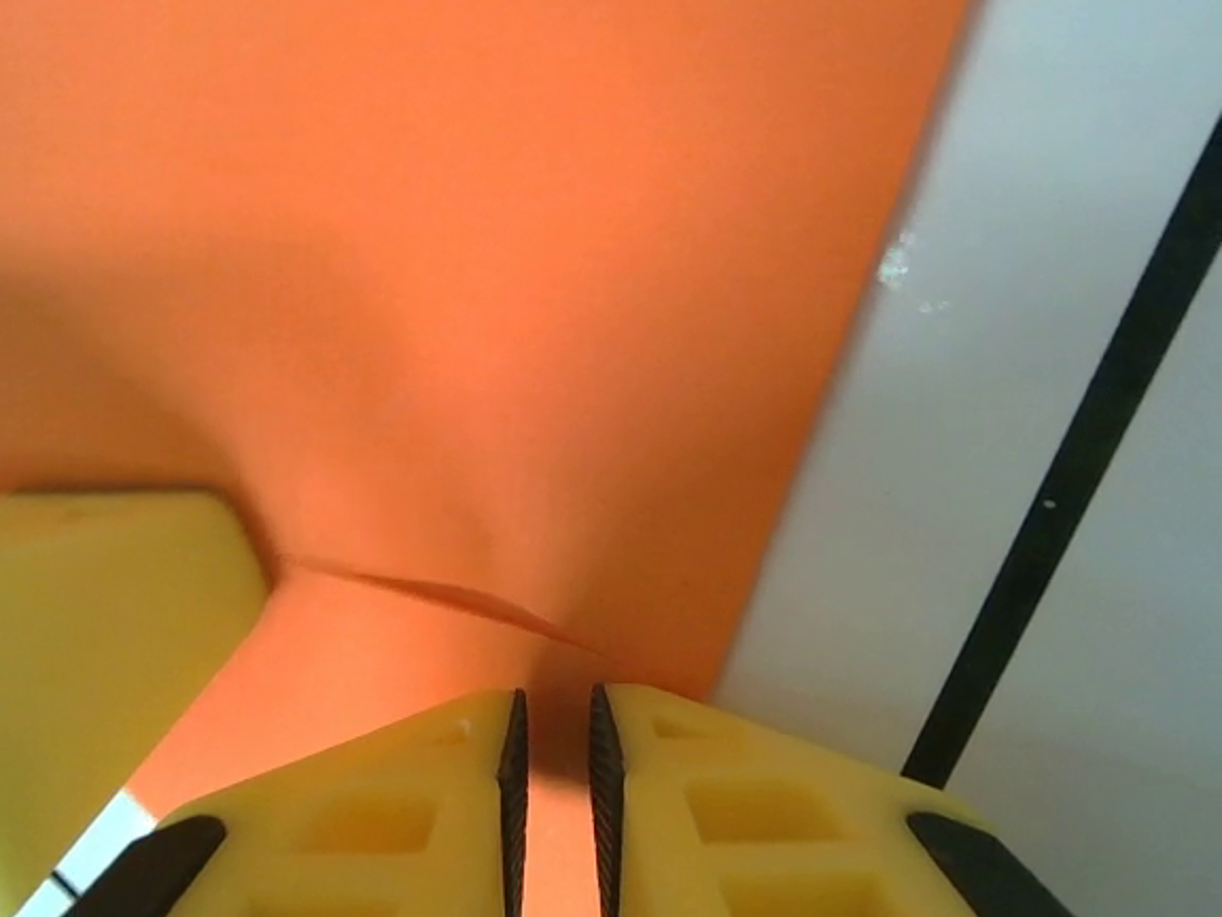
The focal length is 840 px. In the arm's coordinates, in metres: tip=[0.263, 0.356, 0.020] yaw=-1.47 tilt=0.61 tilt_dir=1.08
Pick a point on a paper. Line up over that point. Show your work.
Paper: at (459, 221)
Going straight down, the gripper lands at: (576, 716)
Gap right in the image ≈ -0.010 m
Gap up in the image ≈ 0.056 m
Image right, in the arm's axes = (cos(yaw), sin(yaw)) = (cos(-1.47), sin(-1.47)) = (0.101, -0.995)
Image up, in the arm's axes = (-sin(yaw), cos(yaw)) = (0.995, 0.101)
Move = gap right · image right + gap up · image up = -0.010 · (0.101, -0.995) + 0.056 · (0.995, 0.101) = (0.055, 0.016) m
New position = tip + move = (0.263, 0.356) + (0.055, 0.016) = (0.318, 0.372) m
Length of the move = √(0.055² + 0.016²) = 0.057 m
Lined up before the move (within 0.02 m)? 0.057 ≥ 0.02, so no
